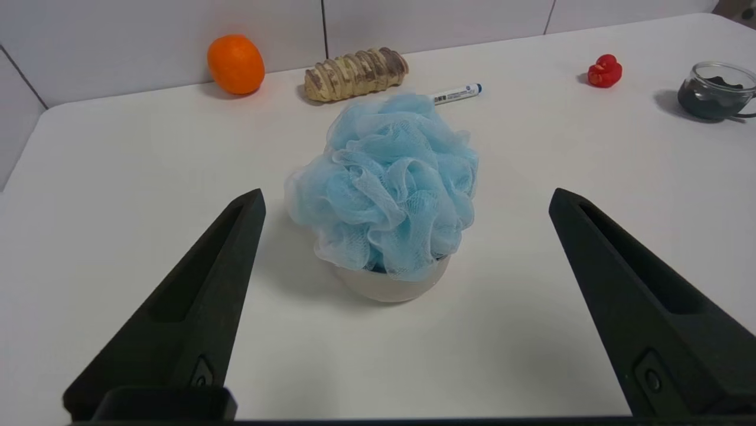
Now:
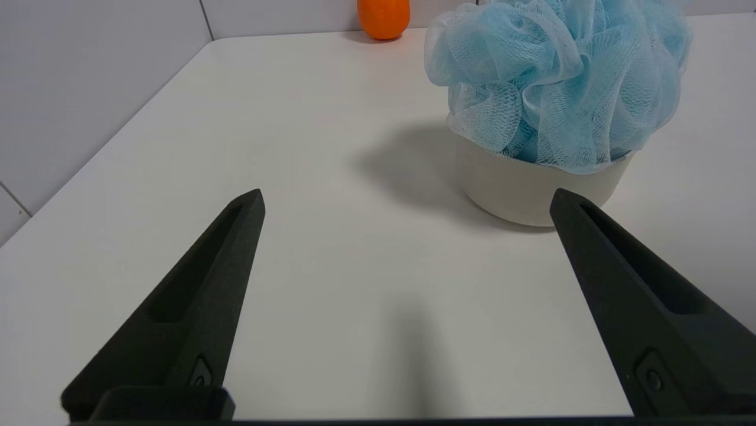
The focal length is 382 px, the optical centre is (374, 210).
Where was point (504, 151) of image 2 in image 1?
[364, 268]
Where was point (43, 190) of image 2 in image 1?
out of view
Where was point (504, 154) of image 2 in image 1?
[364, 270]
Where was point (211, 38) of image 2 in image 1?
[44, 107]
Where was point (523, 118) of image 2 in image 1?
[372, 246]
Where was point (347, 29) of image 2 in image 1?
[202, 81]
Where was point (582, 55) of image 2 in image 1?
[403, 210]
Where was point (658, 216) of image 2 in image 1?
[482, 265]
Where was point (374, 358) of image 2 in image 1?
out of view
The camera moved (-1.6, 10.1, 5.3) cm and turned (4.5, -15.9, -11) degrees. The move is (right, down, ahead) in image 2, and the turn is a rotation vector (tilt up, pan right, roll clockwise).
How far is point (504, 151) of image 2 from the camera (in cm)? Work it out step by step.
In image 1: (364, 268)
Lens distortion: small
Without the rotation = (364, 268) rotated by (-4.5, 15.9, 11) degrees = (458, 309)
Disparity in y = 309 - 151 = 158 px
Pixels from centre = 309 - 210 = 99 px
Depth = (focal length * move down - pixels from centre * move ahead) / disparity = (382 * 10.1 - 99 * 5.3) / 158 = (3858.2 - 524.7) / 158 = 3333.5 / 158 = 21.1 cm
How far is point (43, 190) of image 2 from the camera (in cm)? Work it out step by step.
In image 1: out of view, so can't triangulate
Depth by eye ≈ 31.4 cm
